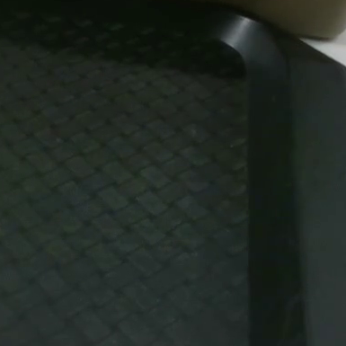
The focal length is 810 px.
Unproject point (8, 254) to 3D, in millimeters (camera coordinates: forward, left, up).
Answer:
(287, 58, -29)

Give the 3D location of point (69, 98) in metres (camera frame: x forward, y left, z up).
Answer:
(0.354, 0.045, 0.032)

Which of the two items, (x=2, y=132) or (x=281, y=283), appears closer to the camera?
(x=281, y=283)

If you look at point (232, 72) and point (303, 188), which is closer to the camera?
point (303, 188)

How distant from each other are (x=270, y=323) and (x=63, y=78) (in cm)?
15.6

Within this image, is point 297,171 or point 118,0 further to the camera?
point 118,0

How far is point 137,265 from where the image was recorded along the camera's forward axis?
0.949 feet

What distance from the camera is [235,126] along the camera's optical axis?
0.352 metres

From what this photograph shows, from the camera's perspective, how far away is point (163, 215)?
309 mm

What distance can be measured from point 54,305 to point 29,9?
0.176m

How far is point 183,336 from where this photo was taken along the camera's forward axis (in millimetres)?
269

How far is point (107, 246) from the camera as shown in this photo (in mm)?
294

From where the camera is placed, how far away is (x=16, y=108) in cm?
34.6

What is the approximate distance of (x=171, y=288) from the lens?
0.283 m

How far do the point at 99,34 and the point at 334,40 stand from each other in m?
0.122

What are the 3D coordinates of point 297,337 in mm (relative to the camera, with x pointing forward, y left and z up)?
(245, -38, -49)

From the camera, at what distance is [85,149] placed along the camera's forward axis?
33.1 cm

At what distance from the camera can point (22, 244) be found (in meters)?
0.291

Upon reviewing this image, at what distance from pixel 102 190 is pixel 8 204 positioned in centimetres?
3.6

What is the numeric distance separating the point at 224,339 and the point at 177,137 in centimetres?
10.2

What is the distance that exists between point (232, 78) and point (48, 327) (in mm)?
160
